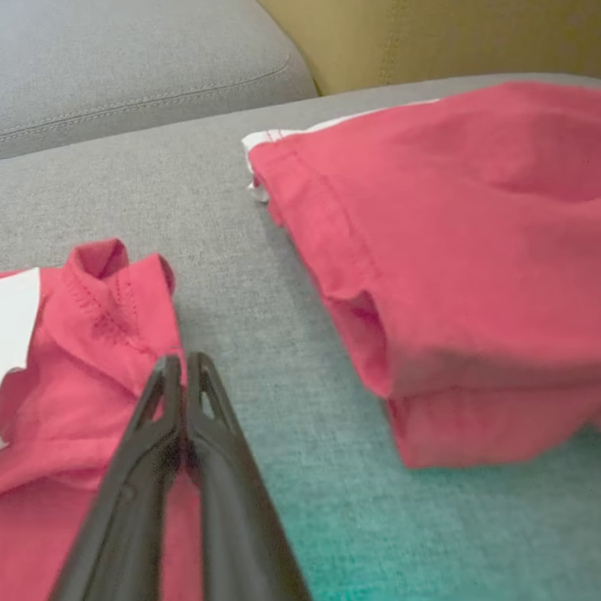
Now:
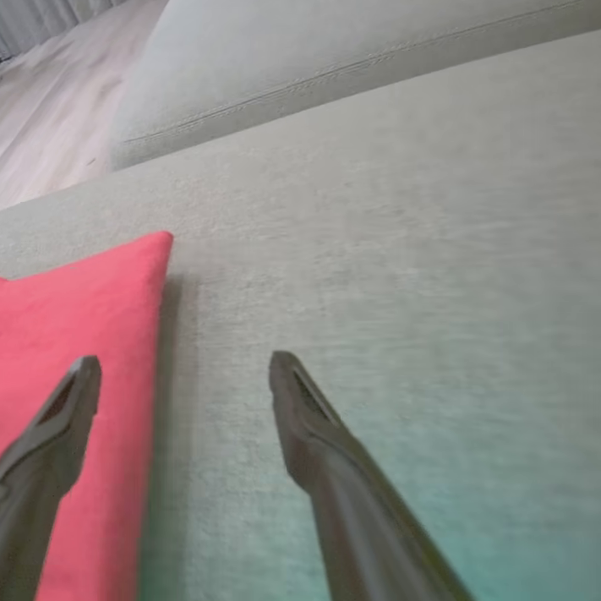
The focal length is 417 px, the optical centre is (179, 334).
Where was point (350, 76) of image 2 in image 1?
[57, 131]
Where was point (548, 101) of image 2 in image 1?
[105, 184]
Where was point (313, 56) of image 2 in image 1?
[26, 108]
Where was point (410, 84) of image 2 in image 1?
[50, 153]
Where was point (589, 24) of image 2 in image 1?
[247, 105]
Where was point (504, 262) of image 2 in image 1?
out of view
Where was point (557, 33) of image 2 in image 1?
[222, 111]
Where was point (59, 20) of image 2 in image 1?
out of view
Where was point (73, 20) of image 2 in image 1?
out of view
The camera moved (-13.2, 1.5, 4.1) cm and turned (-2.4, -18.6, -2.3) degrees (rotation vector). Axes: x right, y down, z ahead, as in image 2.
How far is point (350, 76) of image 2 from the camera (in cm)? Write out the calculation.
Match in image 1: (57, 131)
Lens distortion: small
Corrected for the turn = (57, 131) rotated by (2.4, 18.6, 2.3) degrees = (203, 115)
Parallax in x = 203 - 350 = -147 px
Pixels from centre = 203 - 179 = 24 px
Depth = (focal length × move right - pixels from centre × move ahead) / parallax = (417 × (-13.2) - 24 × 4.1) / (-147) = (-5504.4 - 98.4) / (-147) = -5602.8 / (-147) = 38.1 cm
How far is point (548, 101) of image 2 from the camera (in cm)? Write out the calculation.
Match in image 1: (105, 184)
Lens distortion: too large to triangulate
Depth ≈ 18.4 cm
